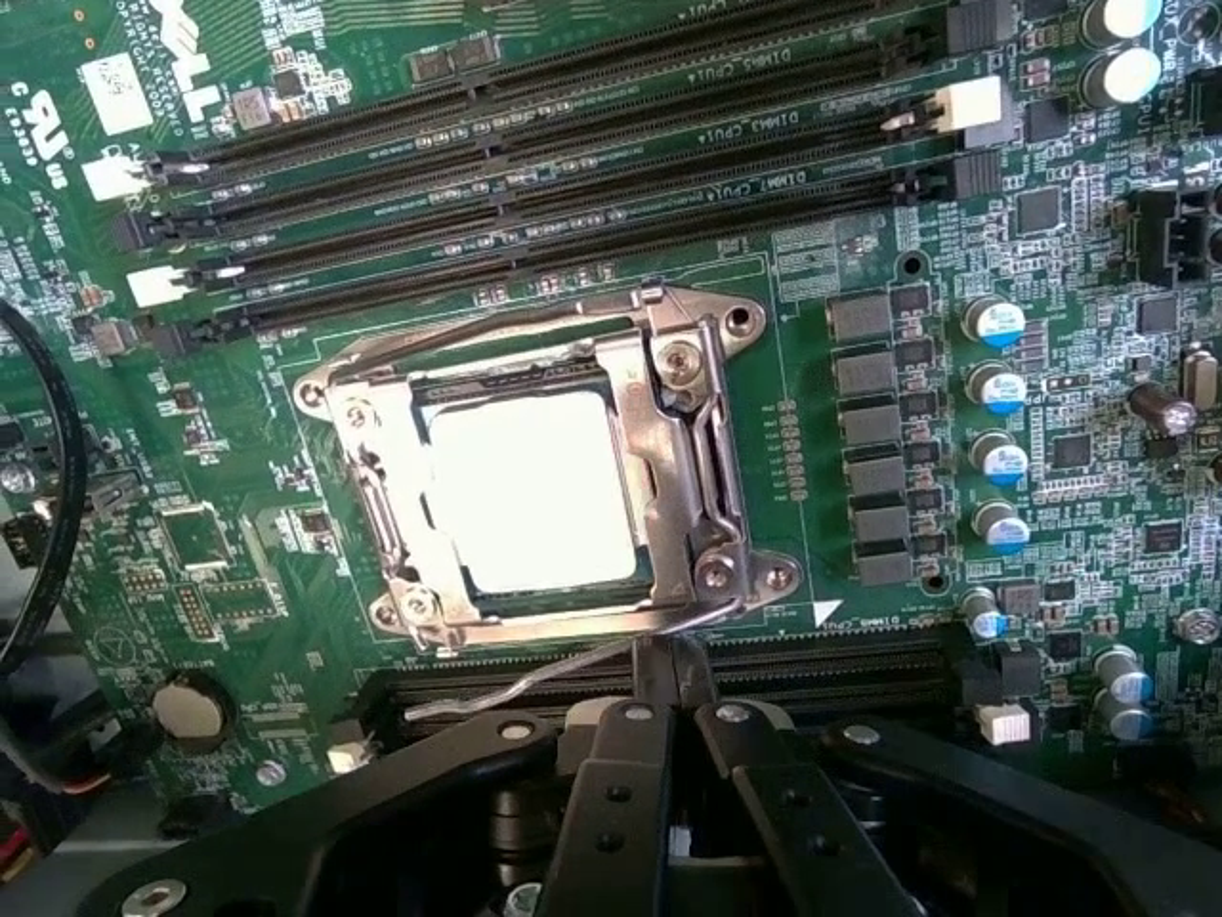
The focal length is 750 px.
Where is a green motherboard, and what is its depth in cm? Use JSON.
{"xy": [1070, 478], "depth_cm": 14.6}
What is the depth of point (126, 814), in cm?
22.7
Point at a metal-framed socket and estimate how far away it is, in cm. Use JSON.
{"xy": [709, 459], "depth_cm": 15.1}
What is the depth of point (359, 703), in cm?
17.9
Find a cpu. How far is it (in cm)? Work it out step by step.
Position in the image: (531, 490)
Edge pixels: (432, 509), (625, 481)
Size in pixels = √((625 − 432)² + (509 − 481)²) = 195 px
Real size ≈ 4.3 cm
Depth = focal length × real size ÷ size in pixels = 750 × 4.3 ÷ 195 = 16.5 cm
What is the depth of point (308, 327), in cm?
16.0
